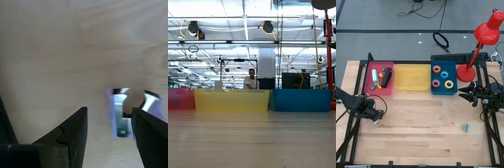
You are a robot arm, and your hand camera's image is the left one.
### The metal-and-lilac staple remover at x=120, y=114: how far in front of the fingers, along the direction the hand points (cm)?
Along where the gripper points, the separation between its tips and the metal-and-lilac staple remover at x=120, y=114 is 2.3 cm.

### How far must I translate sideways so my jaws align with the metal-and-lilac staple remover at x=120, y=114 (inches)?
I need to move sideways to line up with the metal-and-lilac staple remover at x=120, y=114, and the move is 0.5 in right.

